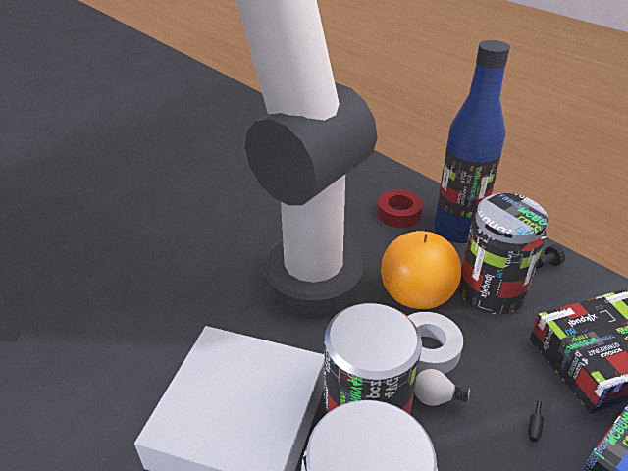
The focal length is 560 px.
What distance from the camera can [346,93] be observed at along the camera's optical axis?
0.498 metres

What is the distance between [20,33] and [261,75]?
3.420 ft

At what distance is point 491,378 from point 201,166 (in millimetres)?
498

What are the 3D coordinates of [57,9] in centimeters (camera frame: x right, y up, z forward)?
(-63.2, 55.7, 137.2)

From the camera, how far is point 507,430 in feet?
1.583

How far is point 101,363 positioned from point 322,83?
0.338 metres

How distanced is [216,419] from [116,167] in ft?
1.606

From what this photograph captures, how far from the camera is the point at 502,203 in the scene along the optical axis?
548 millimetres

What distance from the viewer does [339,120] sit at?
1.566 feet

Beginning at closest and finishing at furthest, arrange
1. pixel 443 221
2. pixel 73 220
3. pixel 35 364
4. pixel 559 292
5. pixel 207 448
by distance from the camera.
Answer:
pixel 207 448, pixel 35 364, pixel 559 292, pixel 443 221, pixel 73 220

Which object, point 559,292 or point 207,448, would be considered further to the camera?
point 559,292

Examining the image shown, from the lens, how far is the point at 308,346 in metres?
0.555

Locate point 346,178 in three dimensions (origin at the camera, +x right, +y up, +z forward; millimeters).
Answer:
(46, 81, 787)

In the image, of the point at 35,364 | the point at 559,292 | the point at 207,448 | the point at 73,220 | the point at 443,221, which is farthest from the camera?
the point at 73,220

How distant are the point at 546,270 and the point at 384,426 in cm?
36.4

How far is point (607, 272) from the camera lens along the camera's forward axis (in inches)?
24.95

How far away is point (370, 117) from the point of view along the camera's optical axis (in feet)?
1.646

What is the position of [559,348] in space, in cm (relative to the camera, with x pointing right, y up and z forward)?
(22.7, -10.5, 51.5)

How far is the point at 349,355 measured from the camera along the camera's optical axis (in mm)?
409

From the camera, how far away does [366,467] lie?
1.110 feet

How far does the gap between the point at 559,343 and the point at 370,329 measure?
20.4cm

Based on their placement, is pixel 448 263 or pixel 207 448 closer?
pixel 207 448

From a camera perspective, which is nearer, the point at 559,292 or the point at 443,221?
the point at 559,292
